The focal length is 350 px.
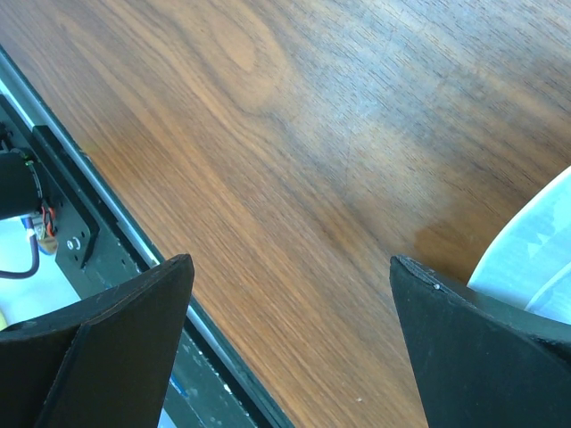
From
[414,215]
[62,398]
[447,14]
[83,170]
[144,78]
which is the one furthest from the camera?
[83,170]

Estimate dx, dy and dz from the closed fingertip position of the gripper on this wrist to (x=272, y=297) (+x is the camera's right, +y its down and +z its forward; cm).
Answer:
(-1.2, 3.2, 7.8)

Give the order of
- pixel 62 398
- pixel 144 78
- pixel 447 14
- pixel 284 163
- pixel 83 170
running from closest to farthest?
pixel 62 398, pixel 447 14, pixel 284 163, pixel 144 78, pixel 83 170

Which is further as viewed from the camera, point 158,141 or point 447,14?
point 158,141

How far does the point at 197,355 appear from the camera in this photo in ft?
0.964

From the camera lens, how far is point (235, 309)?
25.2 cm

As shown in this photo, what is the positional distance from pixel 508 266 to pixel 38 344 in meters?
0.119

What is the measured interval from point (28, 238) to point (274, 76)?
40.4 cm

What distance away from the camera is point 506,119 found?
13.0cm

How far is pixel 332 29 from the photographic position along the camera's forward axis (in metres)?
0.158

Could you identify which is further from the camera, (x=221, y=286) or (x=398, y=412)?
(x=221, y=286)

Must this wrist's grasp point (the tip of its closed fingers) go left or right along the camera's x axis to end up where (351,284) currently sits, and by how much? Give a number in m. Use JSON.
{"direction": "right", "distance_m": 0.034}

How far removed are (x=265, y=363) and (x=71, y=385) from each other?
0.643 feet

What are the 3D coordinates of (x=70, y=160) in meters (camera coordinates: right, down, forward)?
(-0.216, -0.058, 0.338)

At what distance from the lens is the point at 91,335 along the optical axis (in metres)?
0.076

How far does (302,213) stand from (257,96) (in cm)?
6.8

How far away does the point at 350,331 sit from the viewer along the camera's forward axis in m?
0.200

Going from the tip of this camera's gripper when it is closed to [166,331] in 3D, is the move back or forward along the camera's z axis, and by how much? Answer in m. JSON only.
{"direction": "back", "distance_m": 0.031}

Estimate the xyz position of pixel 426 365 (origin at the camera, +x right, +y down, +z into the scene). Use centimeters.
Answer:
(4.2, 4.5, 10.9)

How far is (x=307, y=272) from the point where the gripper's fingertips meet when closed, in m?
0.059

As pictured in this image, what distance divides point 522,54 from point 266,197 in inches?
5.36

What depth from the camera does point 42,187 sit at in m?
0.342

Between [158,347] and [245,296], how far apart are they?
13.1cm

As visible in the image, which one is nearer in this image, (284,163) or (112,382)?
(112,382)

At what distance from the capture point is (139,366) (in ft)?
0.323

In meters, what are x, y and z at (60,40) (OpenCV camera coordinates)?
(-0.191, -0.147, 0.285)

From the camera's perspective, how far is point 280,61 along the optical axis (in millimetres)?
177
